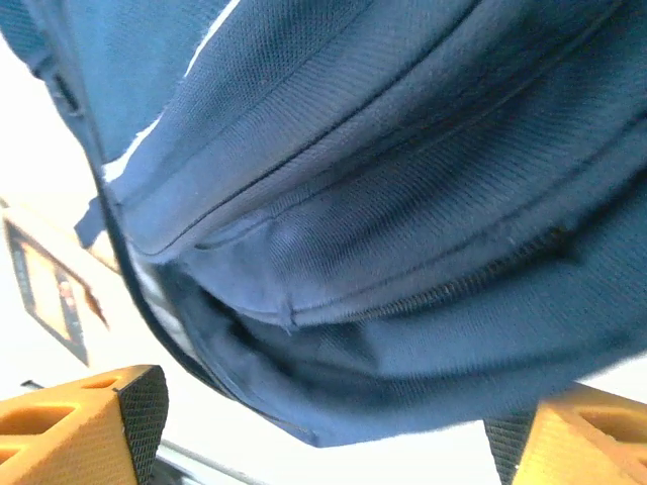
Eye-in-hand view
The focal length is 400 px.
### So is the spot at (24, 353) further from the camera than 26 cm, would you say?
yes

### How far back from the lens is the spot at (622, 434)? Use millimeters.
I'd estimate 71 mm.

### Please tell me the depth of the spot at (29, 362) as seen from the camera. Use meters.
Around 0.581 m.

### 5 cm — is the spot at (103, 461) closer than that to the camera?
no

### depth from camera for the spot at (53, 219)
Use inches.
Its depth is about 15.8 in.

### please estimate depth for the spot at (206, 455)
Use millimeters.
Its depth is about 364 mm.

